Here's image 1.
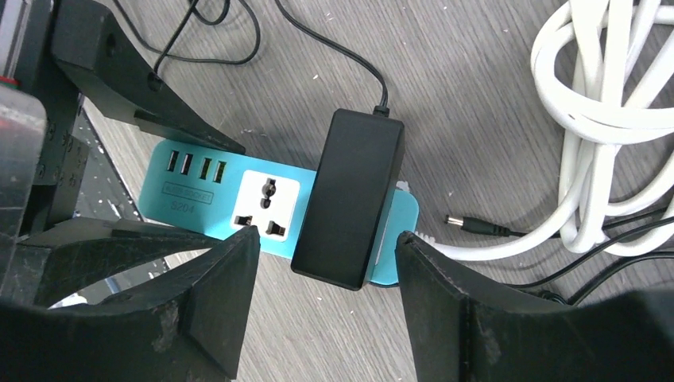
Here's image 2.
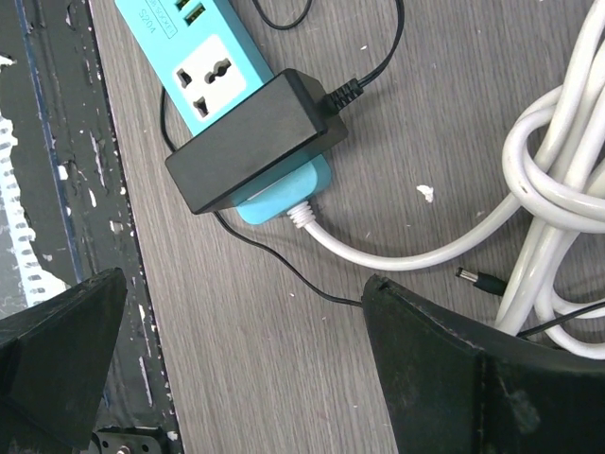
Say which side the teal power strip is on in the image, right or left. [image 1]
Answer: left
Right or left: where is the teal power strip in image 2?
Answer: left
